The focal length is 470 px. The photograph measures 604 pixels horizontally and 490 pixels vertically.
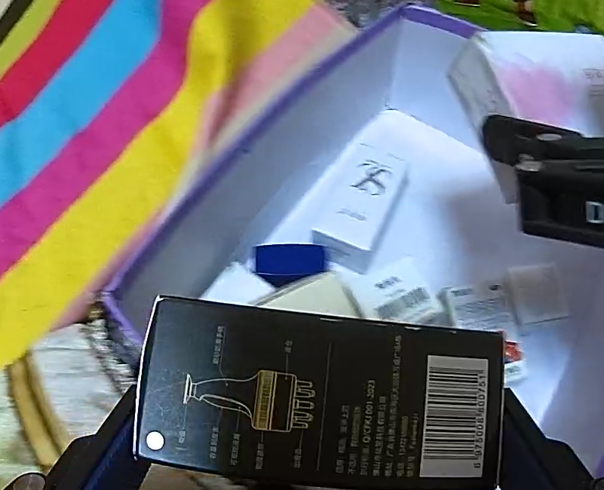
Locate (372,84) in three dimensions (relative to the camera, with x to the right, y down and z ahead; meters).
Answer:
(0.055, -0.127, 0.347)

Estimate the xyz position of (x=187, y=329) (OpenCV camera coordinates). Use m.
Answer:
(-0.025, 0.018, 0.097)

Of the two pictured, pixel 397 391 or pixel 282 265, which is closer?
pixel 397 391

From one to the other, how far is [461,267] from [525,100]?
184 millimetres

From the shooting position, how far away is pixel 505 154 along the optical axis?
154 mm

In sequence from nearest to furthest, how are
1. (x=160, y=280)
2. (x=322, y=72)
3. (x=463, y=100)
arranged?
(x=463, y=100), (x=160, y=280), (x=322, y=72)

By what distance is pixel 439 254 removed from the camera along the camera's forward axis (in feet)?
1.08

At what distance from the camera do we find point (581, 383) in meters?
0.24

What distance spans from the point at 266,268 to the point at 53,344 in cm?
14.5

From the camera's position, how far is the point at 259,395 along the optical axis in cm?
9.2

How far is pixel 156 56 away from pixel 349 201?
161 millimetres

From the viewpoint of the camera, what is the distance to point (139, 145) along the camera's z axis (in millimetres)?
249

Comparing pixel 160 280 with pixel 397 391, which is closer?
pixel 397 391

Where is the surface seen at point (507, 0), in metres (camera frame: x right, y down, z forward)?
(0.257, -0.314, 0.488)

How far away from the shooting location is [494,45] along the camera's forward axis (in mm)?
163

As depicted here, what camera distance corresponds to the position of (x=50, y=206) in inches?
9.18

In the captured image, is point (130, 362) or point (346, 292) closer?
point (130, 362)

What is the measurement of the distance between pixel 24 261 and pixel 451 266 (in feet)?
0.92

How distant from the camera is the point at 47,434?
0.14 meters

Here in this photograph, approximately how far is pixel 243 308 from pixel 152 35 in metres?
0.24

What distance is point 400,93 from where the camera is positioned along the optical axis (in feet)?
1.25

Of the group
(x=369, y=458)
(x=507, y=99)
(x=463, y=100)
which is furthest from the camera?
(x=463, y=100)

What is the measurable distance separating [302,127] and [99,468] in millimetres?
251
